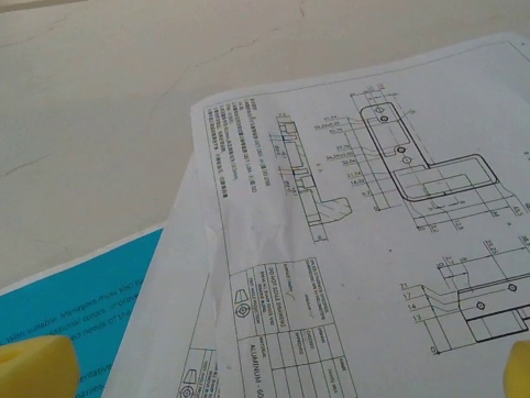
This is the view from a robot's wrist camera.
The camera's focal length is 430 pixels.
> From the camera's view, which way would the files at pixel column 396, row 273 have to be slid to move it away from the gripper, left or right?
Right.
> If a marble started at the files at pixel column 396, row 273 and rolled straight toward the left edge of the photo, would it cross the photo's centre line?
Yes.
